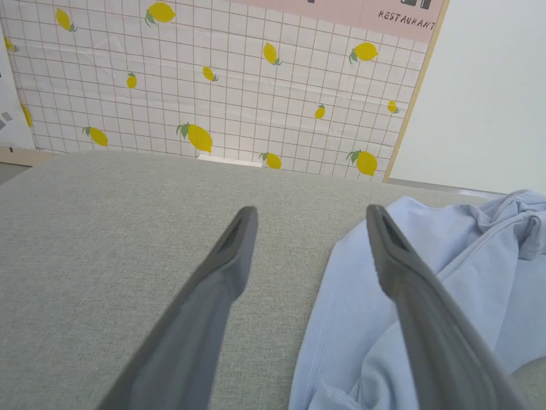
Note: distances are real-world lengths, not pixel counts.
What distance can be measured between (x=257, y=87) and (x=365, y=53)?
0.350 meters

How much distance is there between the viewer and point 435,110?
104.3 centimetres

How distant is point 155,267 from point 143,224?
0.221ft

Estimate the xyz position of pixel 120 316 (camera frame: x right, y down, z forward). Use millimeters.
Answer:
(-115, 84, 222)

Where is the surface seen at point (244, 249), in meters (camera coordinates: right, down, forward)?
(-0.009, 0.014, 0.089)

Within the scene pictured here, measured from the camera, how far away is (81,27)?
817 millimetres

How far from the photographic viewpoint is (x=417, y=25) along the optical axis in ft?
2.473

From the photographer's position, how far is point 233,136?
38.29 inches

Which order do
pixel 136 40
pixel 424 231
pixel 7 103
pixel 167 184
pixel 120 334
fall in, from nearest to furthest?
pixel 120 334, pixel 424 231, pixel 167 184, pixel 136 40, pixel 7 103

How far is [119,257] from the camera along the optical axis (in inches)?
10.62

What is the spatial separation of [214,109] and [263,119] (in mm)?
162

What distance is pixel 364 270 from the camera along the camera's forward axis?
0.895ft

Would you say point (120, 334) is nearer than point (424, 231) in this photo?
Yes

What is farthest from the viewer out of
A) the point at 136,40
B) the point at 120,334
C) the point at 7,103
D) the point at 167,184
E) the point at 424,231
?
the point at 7,103

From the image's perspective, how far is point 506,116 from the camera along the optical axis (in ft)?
3.391

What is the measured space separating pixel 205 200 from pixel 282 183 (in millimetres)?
125

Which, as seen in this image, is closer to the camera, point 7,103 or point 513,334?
point 513,334

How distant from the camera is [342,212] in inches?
14.74

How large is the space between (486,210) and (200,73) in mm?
845

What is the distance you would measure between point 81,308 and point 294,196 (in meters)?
0.263

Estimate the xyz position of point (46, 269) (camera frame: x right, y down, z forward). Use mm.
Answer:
(-195, 55, 254)

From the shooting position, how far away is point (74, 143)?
1022 mm

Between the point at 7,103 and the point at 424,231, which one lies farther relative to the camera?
the point at 7,103
